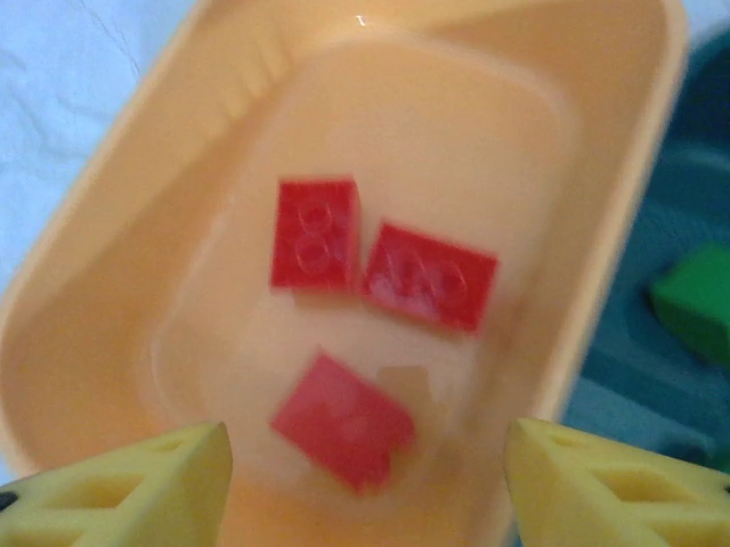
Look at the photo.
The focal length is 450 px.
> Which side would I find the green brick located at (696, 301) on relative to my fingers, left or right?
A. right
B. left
A
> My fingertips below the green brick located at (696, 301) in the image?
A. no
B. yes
B
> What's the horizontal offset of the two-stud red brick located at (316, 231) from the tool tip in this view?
19 mm to the left
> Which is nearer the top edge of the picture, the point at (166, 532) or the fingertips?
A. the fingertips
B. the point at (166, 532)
A
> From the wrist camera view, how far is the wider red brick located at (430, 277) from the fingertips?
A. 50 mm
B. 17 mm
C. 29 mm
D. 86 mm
D
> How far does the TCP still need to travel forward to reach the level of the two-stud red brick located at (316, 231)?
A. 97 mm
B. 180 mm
A
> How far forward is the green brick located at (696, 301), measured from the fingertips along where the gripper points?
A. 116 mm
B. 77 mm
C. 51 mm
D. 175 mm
B
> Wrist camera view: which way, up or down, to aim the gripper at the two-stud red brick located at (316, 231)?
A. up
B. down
A
